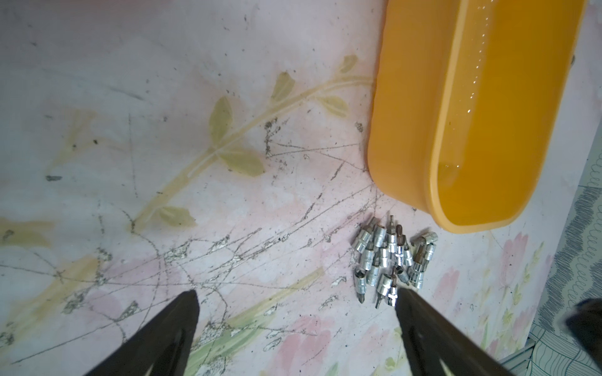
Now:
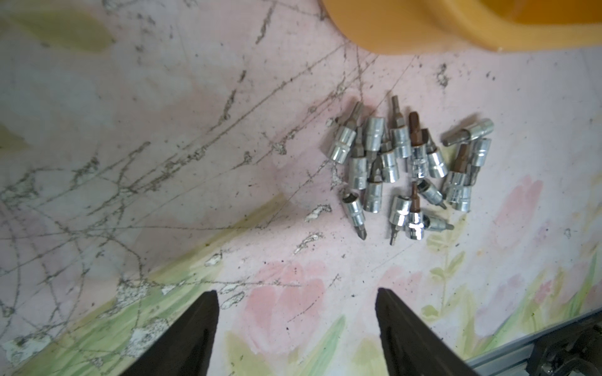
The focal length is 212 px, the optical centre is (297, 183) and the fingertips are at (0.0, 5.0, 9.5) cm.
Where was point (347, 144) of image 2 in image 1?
[366, 242]
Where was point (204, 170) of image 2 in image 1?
[284, 248]
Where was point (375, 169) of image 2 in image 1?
[376, 257]
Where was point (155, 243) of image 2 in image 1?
[240, 295]
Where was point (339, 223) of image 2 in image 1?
[348, 290]
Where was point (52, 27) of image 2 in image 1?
[237, 161]
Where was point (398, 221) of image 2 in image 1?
[383, 292]
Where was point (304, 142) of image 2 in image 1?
[341, 236]
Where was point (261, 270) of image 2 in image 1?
[296, 321]
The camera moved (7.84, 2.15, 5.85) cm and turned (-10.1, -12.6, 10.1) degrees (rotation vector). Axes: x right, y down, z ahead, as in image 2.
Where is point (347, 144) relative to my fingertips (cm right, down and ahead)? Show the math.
Same point in image 1: (366, 242)
Lens distortion: small
Without the rotation = (366, 242) rotated by (10.1, 12.6, -10.1) degrees = (426, 189)
Shift in x = 426 - 347 = 79 px
Pixels from centre = 426 - 297 = 129 px
Depth = (focal length · move right - pixels from centre · move ahead) / shift = (212 · 7.84 - 129 · 5.85) / 79 = (1662.08 - 754.65) / 79 = 907.43 / 79 = 11.5 cm
Right of the camera = (x - centre x) · depth / focal length = (347 - 297) · 11.5 / 212 = 2.7 cm
Down from the camera = (y - centre y) · depth / focal length = (144 - 183) · 11.5 / 212 = -2.1 cm
From the fingertips = (right, down, depth) - fingertips = (2.7, -2.1, 11.5) - (0.0, 5.0, 9.5) = (2.7, -7.1, 2.0) cm
Would the fingertips close on that exact spot? no
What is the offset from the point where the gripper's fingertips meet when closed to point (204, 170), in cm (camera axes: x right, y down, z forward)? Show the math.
Same point in image 1: (284, 248)
Lens distortion: small
Without the rotation = (284, 248) rotated by (10.1, 12.6, -10.1) degrees = (339, 207)
Shift in x = 339 - 204 = 135 px
Pixels from centre = 339 - 297 = 42 px
Depth = (focal length · move right - pixels from centre · move ahead) / shift = (212 · 7.84 - 42 · 5.85) / 135 = (1662.08 - 245.7) / 135 = 1416.38 / 135 = 10.5 cm
Right of the camera = (x - centre x) · depth / focal length = (204 - 297) · 10.5 / 212 = -4.6 cm
Down from the camera = (y - centre y) · depth / focal length = (170 - 183) · 10.5 / 212 = -0.6 cm
From the fingertips = (right, down, depth) - fingertips = (-4.6, -0.6, 10.5) - (0.0, 5.0, 9.5) = (-4.6, -5.6, 1.0) cm
Would the fingertips close on that exact spot? no
